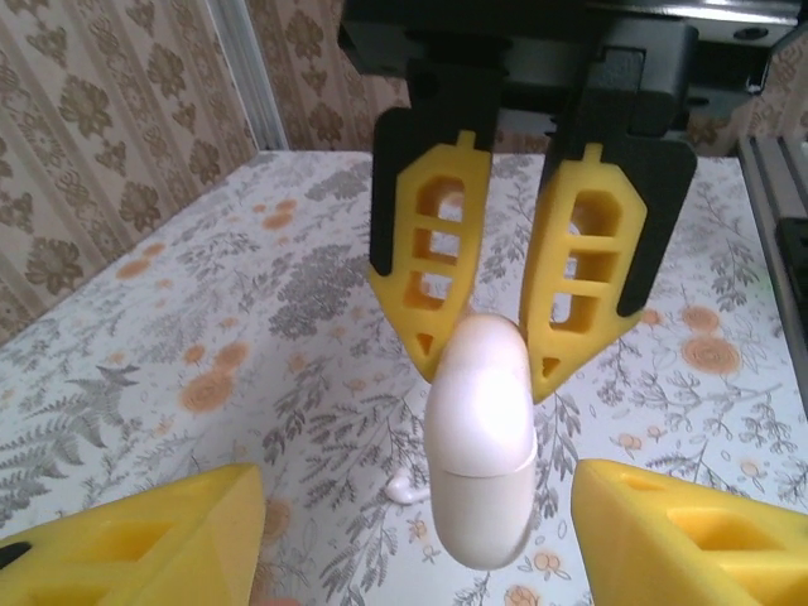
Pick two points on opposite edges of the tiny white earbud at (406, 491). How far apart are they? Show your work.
Real size ~ 2.2 cm
Endpoints: (393, 479), (418, 502)
Apparent size = sqrt((418 - 393)**2 + (502 - 479)**2) = 34 px
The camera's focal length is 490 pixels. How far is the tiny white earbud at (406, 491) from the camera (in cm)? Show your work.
Depth = focal length * real size / apparent size = 490 * 2.2 / 34 = 31.7 cm
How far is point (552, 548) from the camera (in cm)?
27.7
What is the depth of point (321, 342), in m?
0.440
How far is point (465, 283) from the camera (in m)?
0.121
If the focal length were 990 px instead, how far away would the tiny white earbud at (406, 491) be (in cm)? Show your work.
Depth = focal length * real size / apparent size = 990 * 2.2 / 34 = 64.1 cm
